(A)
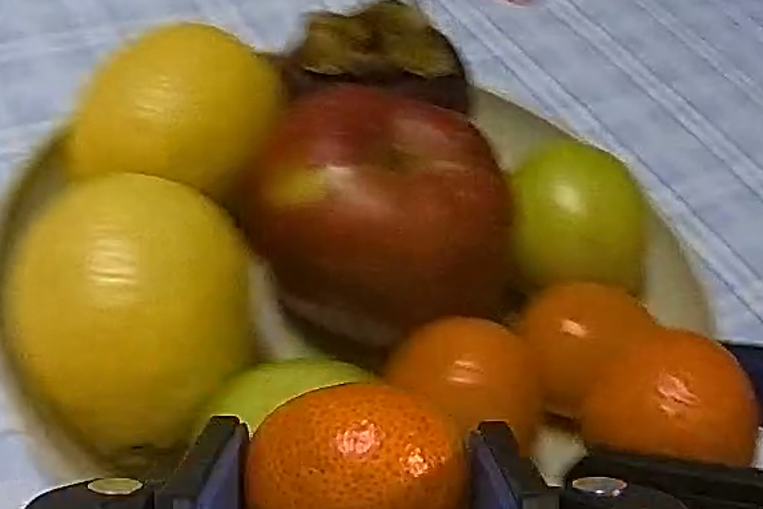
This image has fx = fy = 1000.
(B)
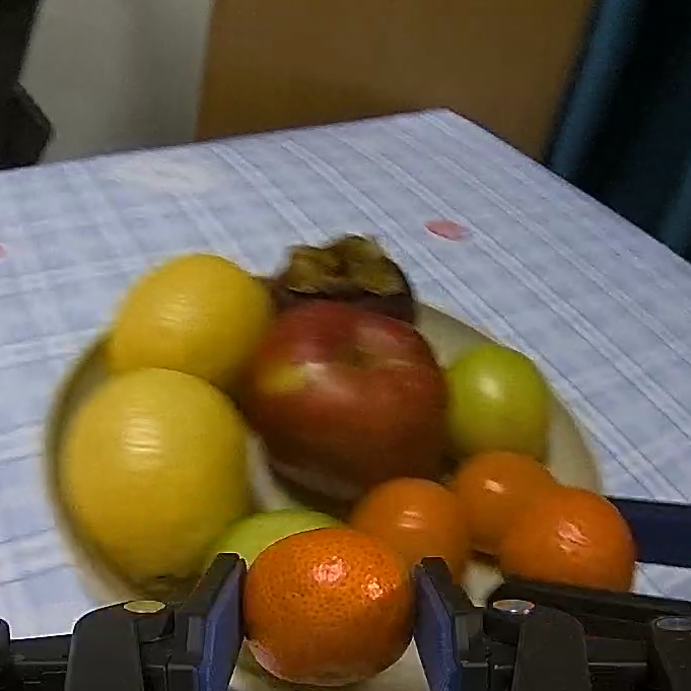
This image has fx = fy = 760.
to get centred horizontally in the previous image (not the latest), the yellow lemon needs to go right.
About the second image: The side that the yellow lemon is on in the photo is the left.
